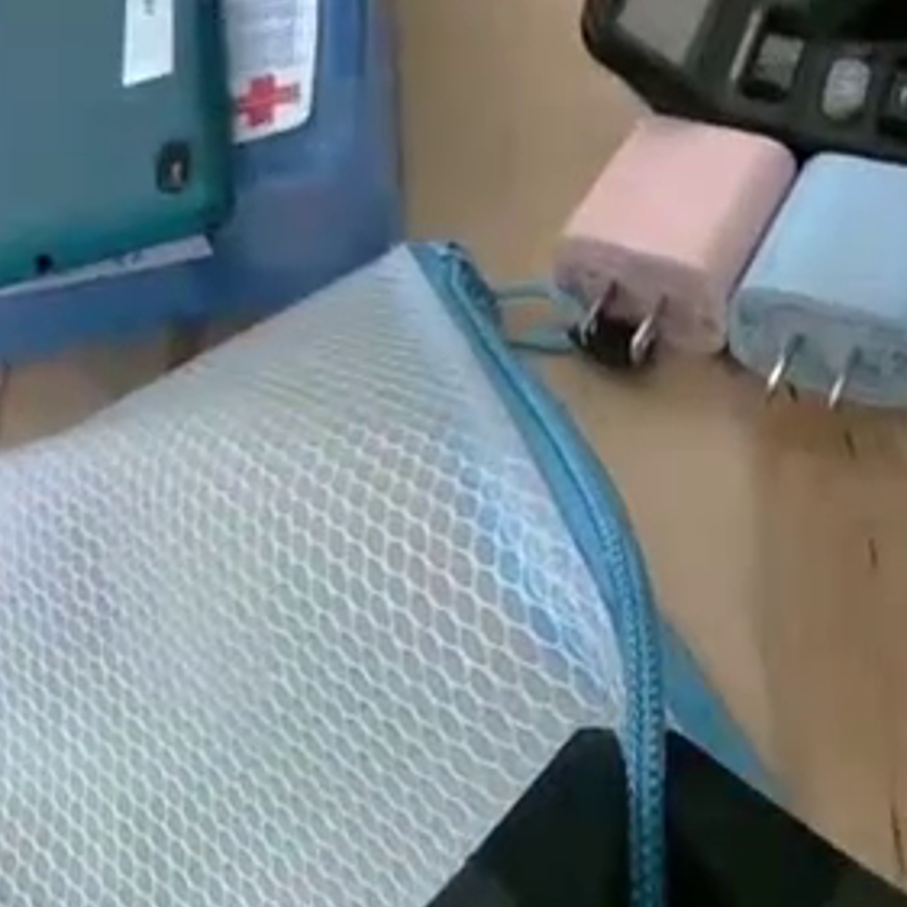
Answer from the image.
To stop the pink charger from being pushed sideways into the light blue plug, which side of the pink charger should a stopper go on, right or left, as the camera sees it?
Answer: right
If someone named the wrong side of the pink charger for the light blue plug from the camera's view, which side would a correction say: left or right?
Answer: right
